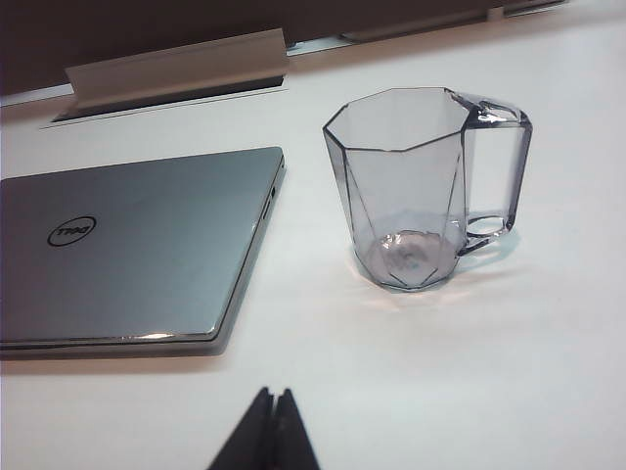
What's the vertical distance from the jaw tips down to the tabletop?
Roughly 11.9 cm.
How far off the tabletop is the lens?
Roughly 20.3 cm.
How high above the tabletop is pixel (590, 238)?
Roughly 0.0 cm.
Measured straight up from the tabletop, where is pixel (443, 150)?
Roughly 9.5 cm.
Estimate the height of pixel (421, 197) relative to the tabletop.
Roughly 7.1 cm.
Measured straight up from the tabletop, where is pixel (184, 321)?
Roughly 1.9 cm.
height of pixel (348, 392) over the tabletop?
Roughly 0.0 cm.
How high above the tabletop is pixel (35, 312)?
Roughly 2.0 cm.
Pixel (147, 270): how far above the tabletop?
Roughly 2.0 cm.
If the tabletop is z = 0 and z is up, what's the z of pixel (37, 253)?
Roughly 2.0 cm.
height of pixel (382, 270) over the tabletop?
Roughly 1.5 cm.
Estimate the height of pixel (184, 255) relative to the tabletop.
Roughly 2.0 cm.
